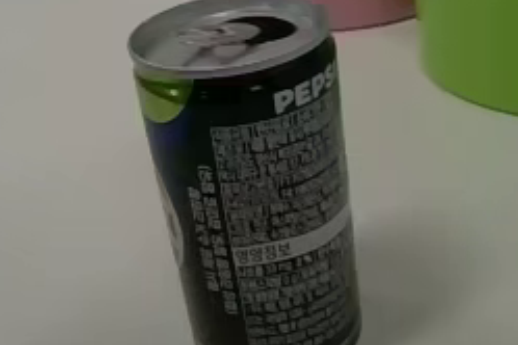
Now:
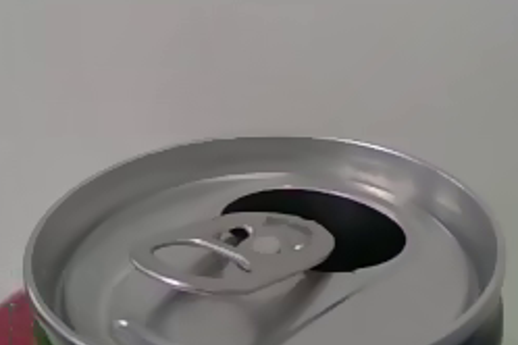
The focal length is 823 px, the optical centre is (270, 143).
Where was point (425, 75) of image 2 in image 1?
out of view
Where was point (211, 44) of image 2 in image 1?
out of view
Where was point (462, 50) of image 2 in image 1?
out of view
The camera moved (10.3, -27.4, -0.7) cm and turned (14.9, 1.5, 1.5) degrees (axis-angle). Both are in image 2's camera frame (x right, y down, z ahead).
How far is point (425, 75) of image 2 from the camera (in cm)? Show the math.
Same point in image 1: out of view, so can't triangulate
Estimated depth ≈ 39.9 cm
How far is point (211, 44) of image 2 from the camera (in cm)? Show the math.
Same point in image 1: out of view, so can't triangulate
Estimated depth ≈ 51.3 cm
